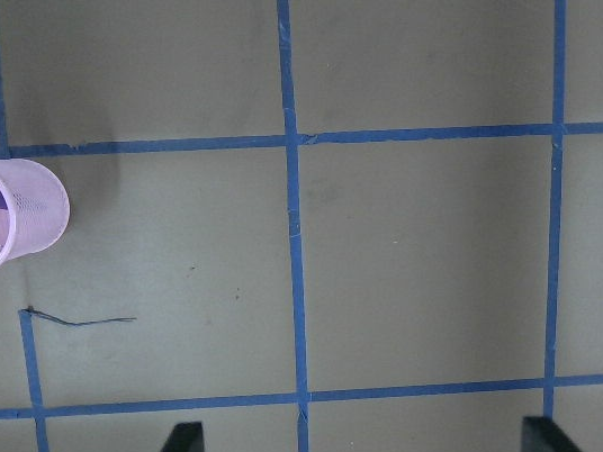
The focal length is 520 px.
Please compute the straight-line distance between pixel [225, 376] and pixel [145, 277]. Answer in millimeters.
118 millimeters

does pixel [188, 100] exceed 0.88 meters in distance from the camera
nope

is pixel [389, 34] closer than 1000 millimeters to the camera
yep

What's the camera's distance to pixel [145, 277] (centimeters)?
47.6 centimeters

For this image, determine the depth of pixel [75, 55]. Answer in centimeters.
45.1 centimeters

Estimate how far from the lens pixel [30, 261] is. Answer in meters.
0.473 meters

